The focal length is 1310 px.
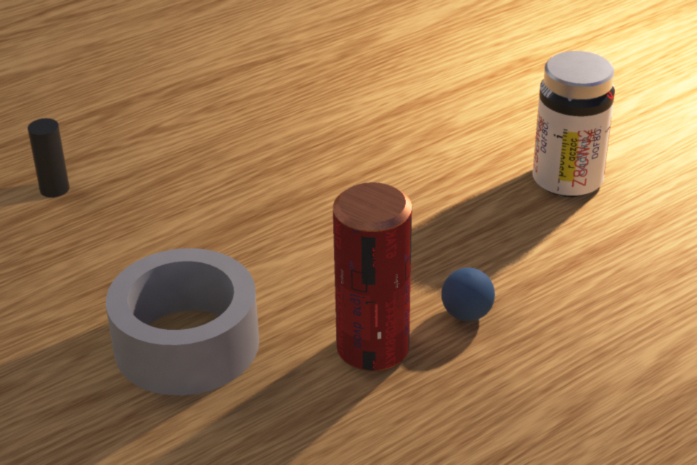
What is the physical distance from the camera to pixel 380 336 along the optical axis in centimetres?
91.5

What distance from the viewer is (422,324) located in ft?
3.213

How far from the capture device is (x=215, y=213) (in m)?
1.094

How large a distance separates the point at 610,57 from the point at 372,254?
1.699 feet

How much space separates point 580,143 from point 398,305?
25.2cm

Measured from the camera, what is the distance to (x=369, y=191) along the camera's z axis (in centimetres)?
88.6

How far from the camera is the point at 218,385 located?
0.928 meters

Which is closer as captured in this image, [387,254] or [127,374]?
[387,254]

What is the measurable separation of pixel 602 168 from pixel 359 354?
30.0 cm

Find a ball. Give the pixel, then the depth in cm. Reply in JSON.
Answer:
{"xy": [467, 294], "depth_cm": 95.5}

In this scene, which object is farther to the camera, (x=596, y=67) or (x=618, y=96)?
(x=618, y=96)

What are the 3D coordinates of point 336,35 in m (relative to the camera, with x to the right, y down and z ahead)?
(-0.012, -0.199, 1.329)

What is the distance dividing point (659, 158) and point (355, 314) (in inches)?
15.01

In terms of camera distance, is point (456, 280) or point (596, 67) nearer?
point (456, 280)

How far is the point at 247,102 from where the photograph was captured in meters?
1.232

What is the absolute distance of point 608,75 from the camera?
1.043 metres

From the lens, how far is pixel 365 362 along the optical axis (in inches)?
36.62

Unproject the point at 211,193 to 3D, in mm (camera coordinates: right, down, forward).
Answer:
(-117, -33, 1116)
